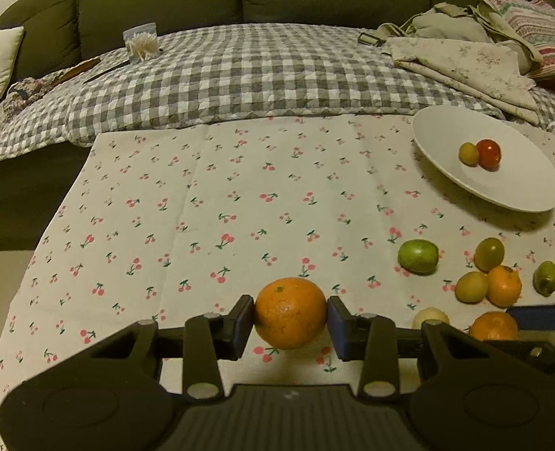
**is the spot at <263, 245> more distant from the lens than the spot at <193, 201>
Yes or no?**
No.

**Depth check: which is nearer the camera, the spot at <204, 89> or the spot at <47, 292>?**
The nearer one is the spot at <47, 292>.

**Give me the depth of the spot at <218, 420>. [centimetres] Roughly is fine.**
The camera is 5 centimeters from the spot at <218, 420>.

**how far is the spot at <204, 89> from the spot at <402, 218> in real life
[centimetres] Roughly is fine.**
Approximately 32 centimeters.

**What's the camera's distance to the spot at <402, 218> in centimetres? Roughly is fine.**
Depth: 27 centimeters.

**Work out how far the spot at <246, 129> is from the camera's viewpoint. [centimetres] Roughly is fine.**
The camera is 38 centimeters from the spot at <246, 129>.

